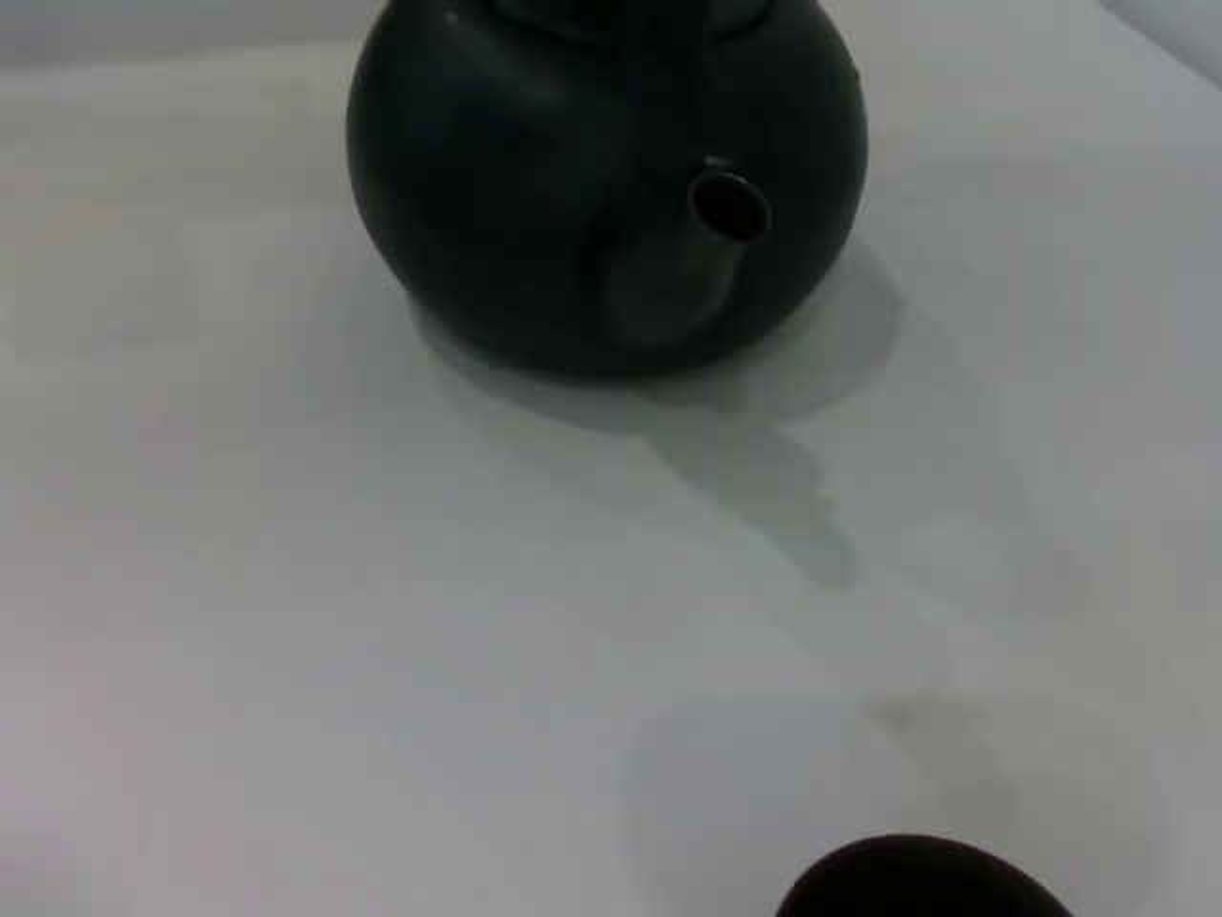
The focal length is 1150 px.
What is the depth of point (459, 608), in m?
0.245
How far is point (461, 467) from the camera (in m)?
0.276
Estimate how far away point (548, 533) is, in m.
0.262
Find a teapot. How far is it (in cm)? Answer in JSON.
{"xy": [573, 170], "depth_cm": 24.2}
